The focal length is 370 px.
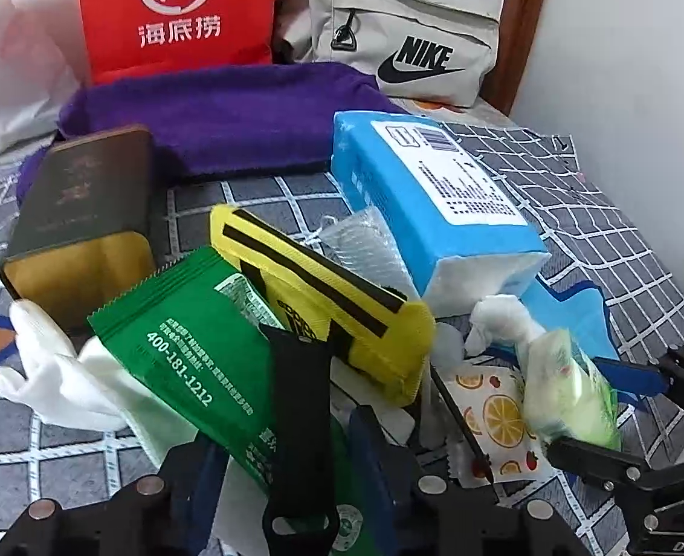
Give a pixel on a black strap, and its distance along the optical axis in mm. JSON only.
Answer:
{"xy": [299, 445], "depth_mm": 100}

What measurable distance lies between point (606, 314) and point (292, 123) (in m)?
0.332

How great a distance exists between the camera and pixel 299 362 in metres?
0.112

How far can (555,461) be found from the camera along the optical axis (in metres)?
0.141

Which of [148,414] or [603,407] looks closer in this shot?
[148,414]

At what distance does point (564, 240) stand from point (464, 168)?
13.3 centimetres

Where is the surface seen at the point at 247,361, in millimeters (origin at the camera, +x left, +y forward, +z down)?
(28, 108, 25)

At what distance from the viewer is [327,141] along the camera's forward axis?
0.281 meters

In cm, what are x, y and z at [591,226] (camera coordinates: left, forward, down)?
(-28.3, 34.8, -6.5)

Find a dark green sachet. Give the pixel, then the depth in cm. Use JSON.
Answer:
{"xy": [199, 373], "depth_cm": 9.6}

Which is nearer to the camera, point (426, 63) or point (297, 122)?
point (297, 122)

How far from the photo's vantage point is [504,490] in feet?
0.491

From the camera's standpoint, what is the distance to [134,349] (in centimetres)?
8.9

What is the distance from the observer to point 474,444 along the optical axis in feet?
0.506

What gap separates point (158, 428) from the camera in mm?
99

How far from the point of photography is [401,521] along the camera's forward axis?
6.6 centimetres

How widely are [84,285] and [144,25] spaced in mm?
356

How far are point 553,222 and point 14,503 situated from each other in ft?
1.459
